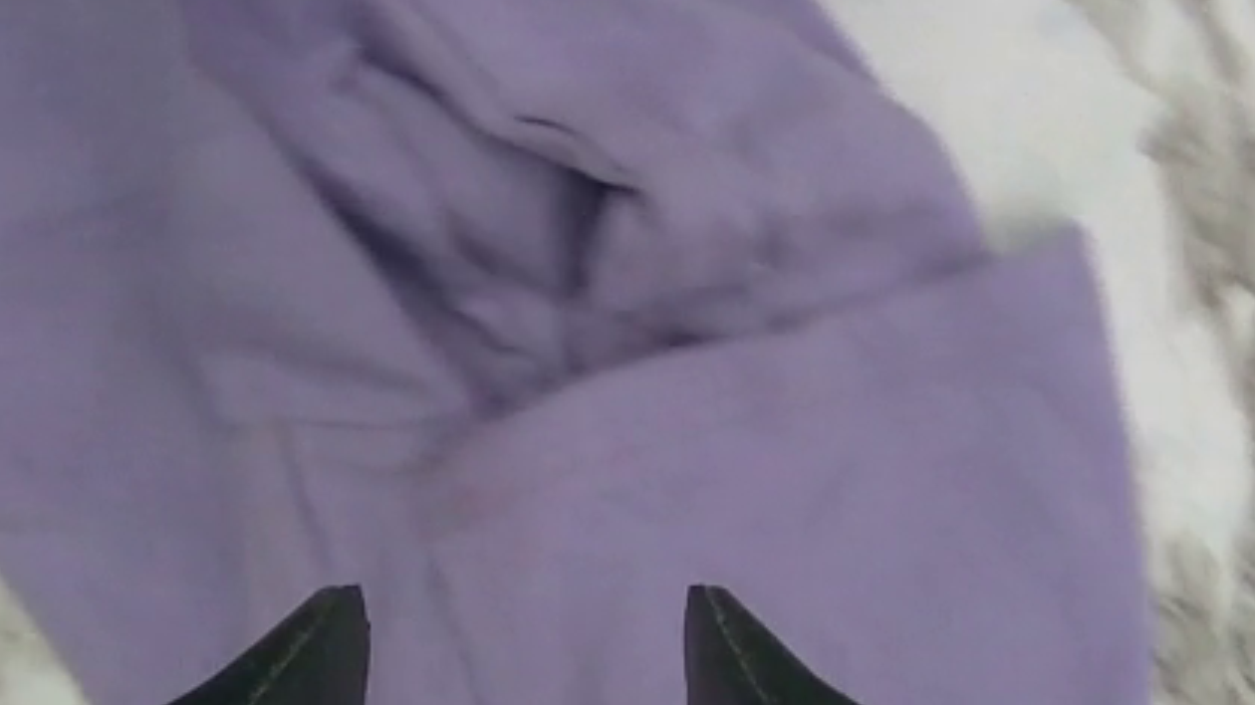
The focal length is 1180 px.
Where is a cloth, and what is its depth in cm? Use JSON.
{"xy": [318, 162], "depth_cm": 23.9}
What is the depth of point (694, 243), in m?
0.225
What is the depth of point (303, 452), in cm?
24.5
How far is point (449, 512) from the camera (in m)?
0.248
